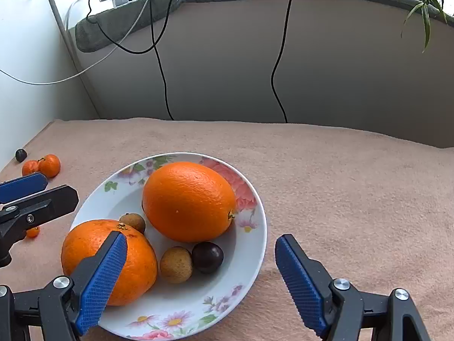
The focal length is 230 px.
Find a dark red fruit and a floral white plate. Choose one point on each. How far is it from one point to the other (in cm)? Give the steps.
Dark red fruit: at (207, 256), depth ≈ 16.5 cm
Floral white plate: at (183, 299), depth ≈ 15.4 cm
Gap across the image ≈ 3.6 cm
Depth gap = 16.5 − 15.4 = 1.1 cm
Distance = √(gap across the image² + depth gap²) = √(3.6² + 1.1²) = 3.8 cm
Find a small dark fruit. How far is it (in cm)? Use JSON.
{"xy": [20, 154], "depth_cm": 38.4}
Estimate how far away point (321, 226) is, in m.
0.18
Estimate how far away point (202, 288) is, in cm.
15.7
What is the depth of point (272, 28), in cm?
30.7
